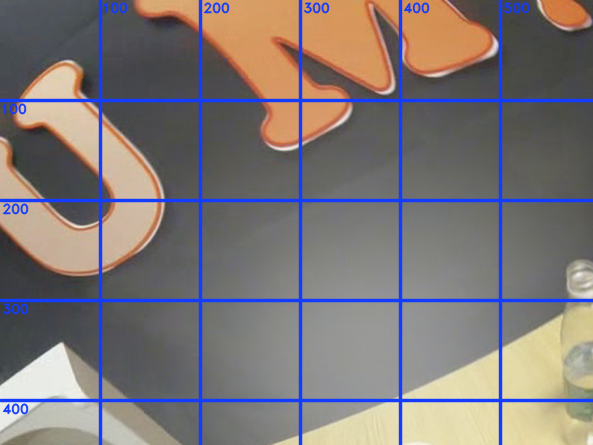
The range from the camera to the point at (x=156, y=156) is 0.539 metres.
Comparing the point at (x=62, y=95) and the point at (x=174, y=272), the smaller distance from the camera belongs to the point at (x=62, y=95).
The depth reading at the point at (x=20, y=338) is 0.668 metres.
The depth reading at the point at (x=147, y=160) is 0.542 metres.
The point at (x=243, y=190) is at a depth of 0.557 metres.
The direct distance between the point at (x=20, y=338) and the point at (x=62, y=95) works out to 0.551 metres.
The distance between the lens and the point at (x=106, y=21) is 0.471 metres.
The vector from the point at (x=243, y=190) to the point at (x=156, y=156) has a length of 0.127 metres.
